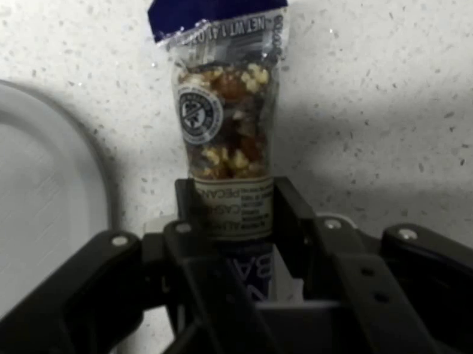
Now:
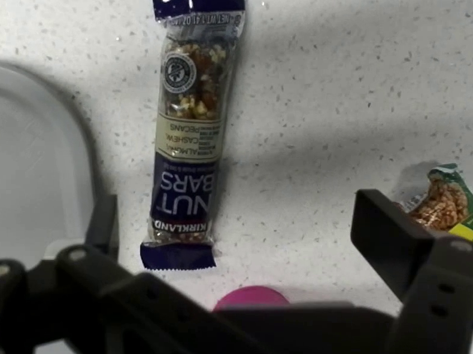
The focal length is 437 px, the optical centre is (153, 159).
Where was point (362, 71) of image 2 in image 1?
[454, 119]
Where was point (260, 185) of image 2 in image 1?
hidden
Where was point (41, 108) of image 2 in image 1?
[54, 140]
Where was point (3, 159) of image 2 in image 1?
[6, 201]
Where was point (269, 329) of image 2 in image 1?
on the gripper
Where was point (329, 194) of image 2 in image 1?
hidden
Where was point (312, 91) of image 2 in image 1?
[389, 141]
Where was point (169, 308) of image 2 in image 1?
on the gripper
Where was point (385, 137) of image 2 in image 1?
out of view
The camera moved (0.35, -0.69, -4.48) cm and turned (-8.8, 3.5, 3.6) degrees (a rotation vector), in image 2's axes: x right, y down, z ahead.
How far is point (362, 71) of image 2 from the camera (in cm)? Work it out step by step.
Match in image 1: (454, 119)
Lens distortion: small
With the camera's turn undone = (454, 119) rotated by (8.8, -3.5, -3.6) degrees = (419, 35)
Shift in x = 419 - 362 = 57 px
Pixels from centre = 419 - 153 = 266 px
Depth = (focal length × move right - pixels from centre × move ahead) / shift = (437 × 0.35 - 266 × (-4.48)) / 57 = (152.95 - (-1191.68)) / 57 = 1344.63 / 57 = 23.6 cm
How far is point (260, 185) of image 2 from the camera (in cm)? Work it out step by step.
Match in image 1: hidden, so can't triangulate
Depth by eye ≈ 26.1 cm
